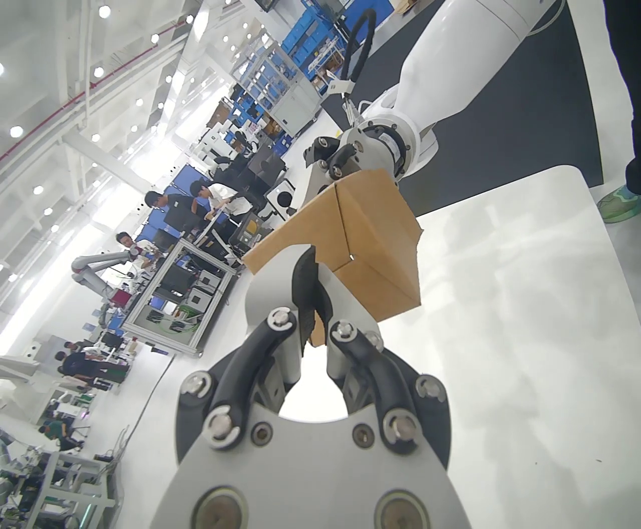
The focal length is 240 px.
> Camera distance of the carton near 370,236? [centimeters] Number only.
12.4
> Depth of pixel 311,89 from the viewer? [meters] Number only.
4.881
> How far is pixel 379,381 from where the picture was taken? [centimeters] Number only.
6.9
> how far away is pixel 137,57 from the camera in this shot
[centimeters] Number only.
458.2
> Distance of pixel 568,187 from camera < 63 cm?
Yes.
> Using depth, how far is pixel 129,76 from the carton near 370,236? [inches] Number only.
276.0
